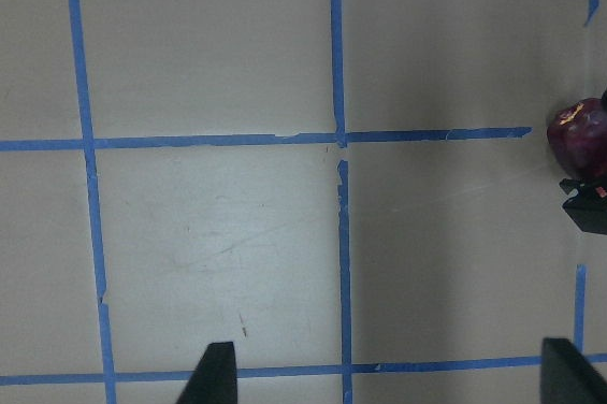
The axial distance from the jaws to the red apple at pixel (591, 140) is 274 mm.
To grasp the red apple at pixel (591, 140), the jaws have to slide right.
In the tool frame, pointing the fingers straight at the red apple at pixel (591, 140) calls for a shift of 194 mm right and 54 mm up.
